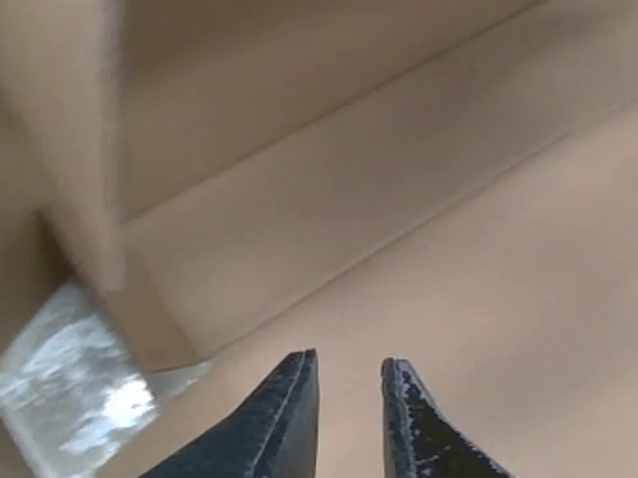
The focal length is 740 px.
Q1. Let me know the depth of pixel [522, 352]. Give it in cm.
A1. 27.8cm

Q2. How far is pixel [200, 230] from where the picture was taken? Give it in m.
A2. 0.272m

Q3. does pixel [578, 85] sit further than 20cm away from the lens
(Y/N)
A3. Y

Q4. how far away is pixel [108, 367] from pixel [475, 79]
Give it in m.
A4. 0.187m

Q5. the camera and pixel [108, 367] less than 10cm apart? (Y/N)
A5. N

